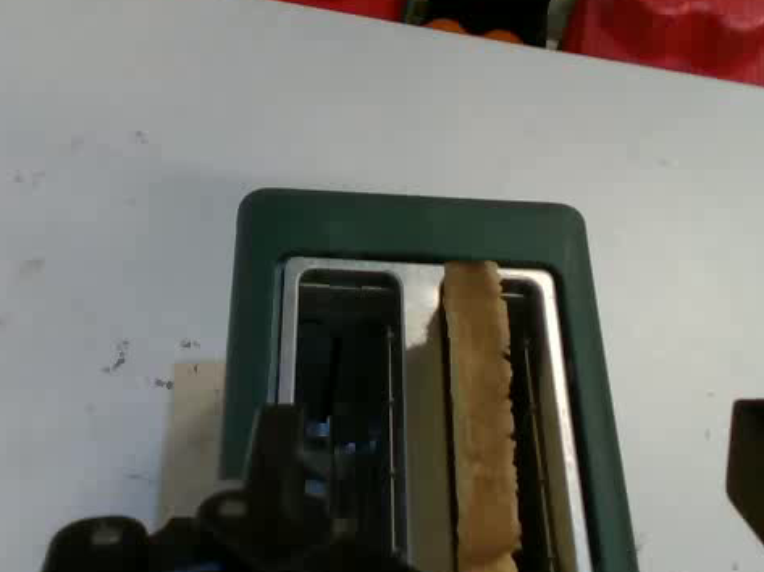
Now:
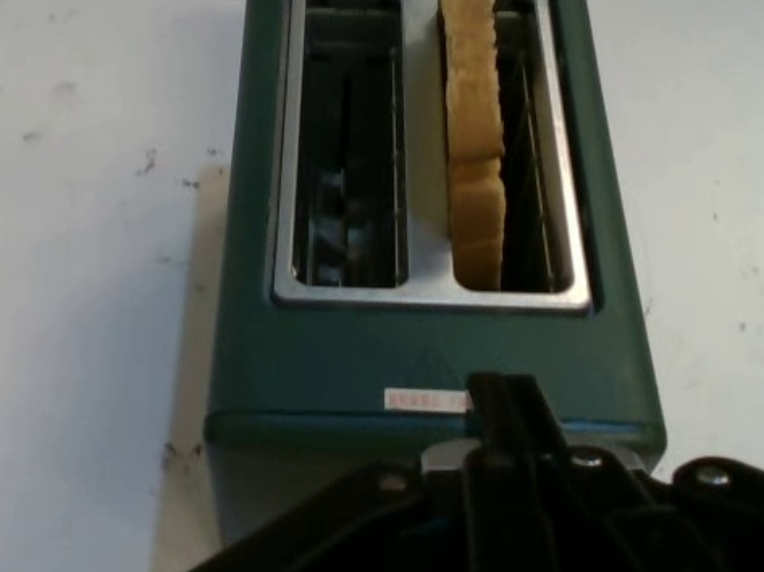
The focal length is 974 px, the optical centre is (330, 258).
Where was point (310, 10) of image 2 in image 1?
[304, 286]
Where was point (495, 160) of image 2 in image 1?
[509, 551]
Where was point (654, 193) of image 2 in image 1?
[646, 403]
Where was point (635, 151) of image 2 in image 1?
[626, 352]
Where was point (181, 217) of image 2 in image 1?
[152, 424]
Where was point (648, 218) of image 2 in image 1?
[640, 434]
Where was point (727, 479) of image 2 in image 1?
out of view
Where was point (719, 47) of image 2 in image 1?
[711, 232]
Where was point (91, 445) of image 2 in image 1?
out of view
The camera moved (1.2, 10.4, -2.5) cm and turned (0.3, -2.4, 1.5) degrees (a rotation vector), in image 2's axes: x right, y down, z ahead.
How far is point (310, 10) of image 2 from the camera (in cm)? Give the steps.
In image 1: (304, 286)
Lens distortion: small
Corrected for the turn = (304, 286) rotated by (-0.3, 2.4, -1.5) degrees = (346, 291)
Parallax in y = 291 - 10 = 281 px
Pixels from centre = 291 - 258 = 33 px
Depth = (focal length * move down - pixels from centre * move ahead) / parallax = (974 * 10.4 - 33 * (-2.5)) / 281 = (10129.6 - (-82.5)) / 281 = 10212.1 / 281 = 36.3 cm
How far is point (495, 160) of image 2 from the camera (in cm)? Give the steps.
In image 1: (509, 551)
Lens distortion: small
Corrected for the turn = (509, 551) rotated by (-0.3, 2.4, -1.5) degrees = (560, 554)
Parallax in y = 554 - 160 = 394 px
Pixels from centre = 554 - 258 = 296 px
Depth = (focal length * move down - pixels from centre * move ahead) / parallax = (974 * 10.4 - 296 * (-2.5)) / 394 = (10129.6 - (-740)) / 394 = 10869.6 / 394 = 27.6 cm
